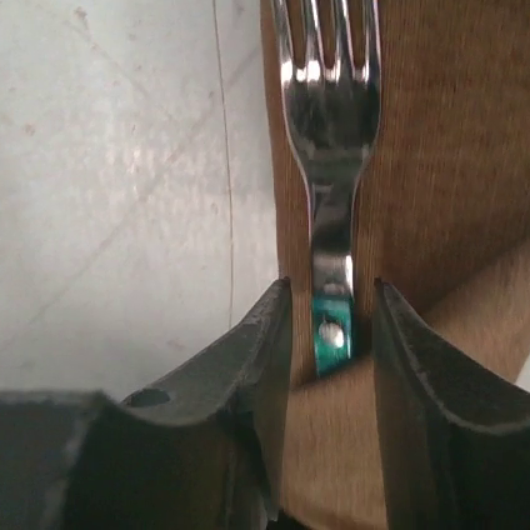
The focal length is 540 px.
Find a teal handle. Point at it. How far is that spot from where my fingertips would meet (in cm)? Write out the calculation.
Where the fingertips would meet: at (332, 291), depth ≈ 14.9 cm
Teal handle: at (331, 308), depth ≈ 14.4 cm
Ahead = object depth − fingertip depth = 14.4 − 14.9 = -0.5 cm
Right of the fingertips ≈ 0.0 cm
Down from the fingertips ≈ 0.4 cm
Straight-line distance = √(ahead² + right² + down²) = √((-0.5)² + 0.0² + 0.4²) = 0.6 cm
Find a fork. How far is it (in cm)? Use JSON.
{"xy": [331, 93], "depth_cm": 12.2}
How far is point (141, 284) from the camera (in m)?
0.18
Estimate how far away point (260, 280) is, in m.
0.18
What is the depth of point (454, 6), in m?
0.12
